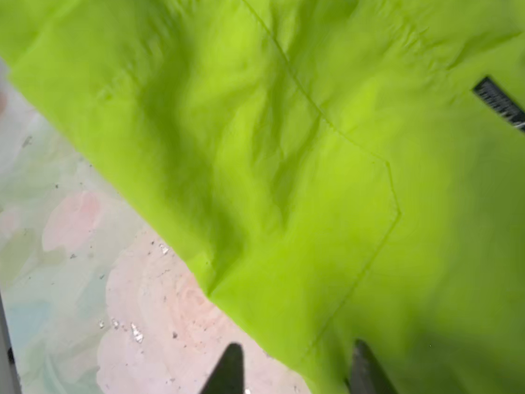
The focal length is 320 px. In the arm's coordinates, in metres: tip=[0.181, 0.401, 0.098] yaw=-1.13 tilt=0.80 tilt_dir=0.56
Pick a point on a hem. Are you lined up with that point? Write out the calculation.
Hem: at (258, 329)
Where the gripper would land, going straight down: (304, 333)
Gap right in the picture ≈ -0.022 m
Gap up in the picture ≈ 0.002 m
Picture right, in the arm's axes = (cos(yaw), sin(yaw)) = (cos(-1.13), sin(-1.13)) = (0.427, -0.904)
Picture up, in the arm's axes = (-sin(yaw), cos(yaw)) = (0.904, 0.427)
Move = gap right · picture right + gap up · picture up = -0.022 · (0.427, -0.904) + 0.002 · (0.904, 0.427) = (-0.008, 0.021) m
New position = tip + move = (0.181, 0.401) + (-0.008, 0.021) = (0.173, 0.422) m
Length of the move = √((-0.008)² + 0.021²) = 0.022 m
Lined up (within 0.02 m)? 0.022 ≥ 0.02, so no
